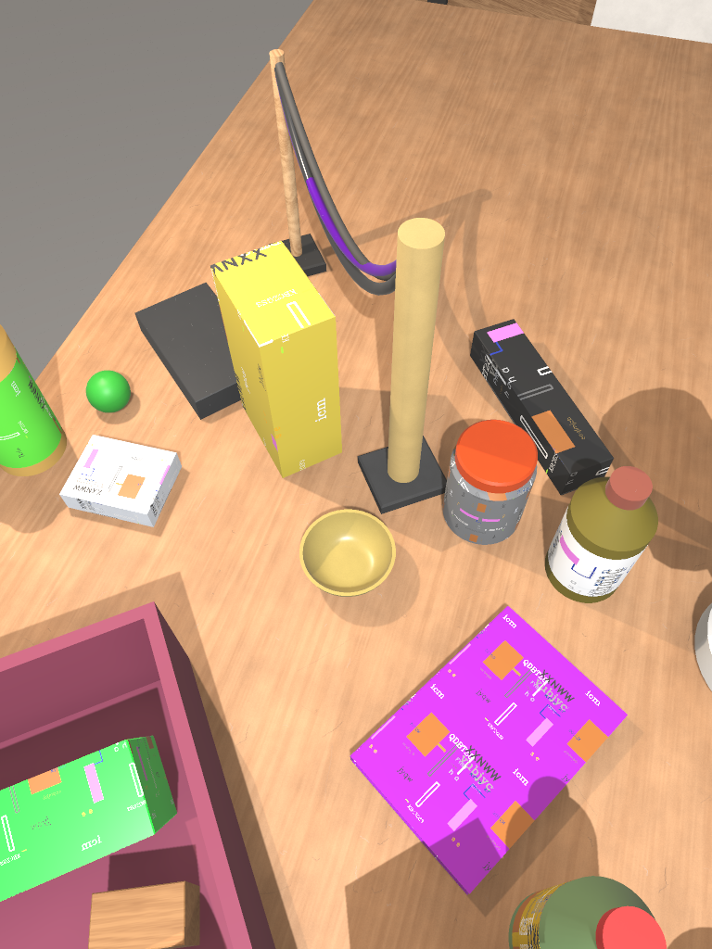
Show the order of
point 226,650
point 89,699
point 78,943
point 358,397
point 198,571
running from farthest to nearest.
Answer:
point 358,397, point 198,571, point 226,650, point 89,699, point 78,943

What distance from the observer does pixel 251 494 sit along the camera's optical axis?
2.274 ft

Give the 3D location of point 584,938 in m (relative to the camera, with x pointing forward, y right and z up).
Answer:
(0.373, 0.117, -0.237)

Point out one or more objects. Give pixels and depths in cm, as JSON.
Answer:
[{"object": "bowl", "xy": [347, 552], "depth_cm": 65.4}]

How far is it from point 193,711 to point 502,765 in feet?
0.761

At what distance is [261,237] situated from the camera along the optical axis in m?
0.892

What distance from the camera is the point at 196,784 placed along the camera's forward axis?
1.449ft

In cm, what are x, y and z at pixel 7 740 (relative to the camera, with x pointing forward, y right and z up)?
(57.0, -27.2, -20.8)

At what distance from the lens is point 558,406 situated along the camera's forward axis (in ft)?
2.286

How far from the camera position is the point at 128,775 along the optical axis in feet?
1.497

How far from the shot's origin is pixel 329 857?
0.526 metres

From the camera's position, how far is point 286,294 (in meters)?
0.575

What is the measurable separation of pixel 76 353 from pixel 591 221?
2.065ft

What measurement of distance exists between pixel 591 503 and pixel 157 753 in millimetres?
375

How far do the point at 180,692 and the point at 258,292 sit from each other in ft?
1.001

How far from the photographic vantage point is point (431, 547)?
660 millimetres

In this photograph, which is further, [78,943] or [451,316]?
[451,316]
